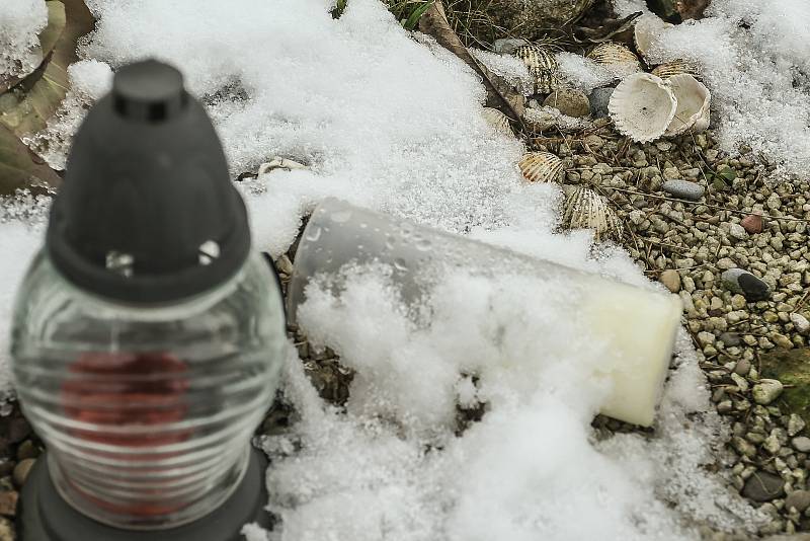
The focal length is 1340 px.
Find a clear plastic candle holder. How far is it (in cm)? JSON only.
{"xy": [146, 391], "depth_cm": 47.2}
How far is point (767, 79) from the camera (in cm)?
77.0
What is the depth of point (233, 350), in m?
0.485
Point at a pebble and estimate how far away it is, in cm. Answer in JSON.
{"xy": [745, 285], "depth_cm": 66.6}
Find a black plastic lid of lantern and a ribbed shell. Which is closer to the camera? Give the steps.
Black plastic lid of lantern: at (147, 196), depth ≈ 42.2 cm
Ribbed shell: at (642, 106), depth ≈ 74.7 cm
Depths: 42.2 < 74.7
Answer: black plastic lid of lantern
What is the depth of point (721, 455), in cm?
60.4
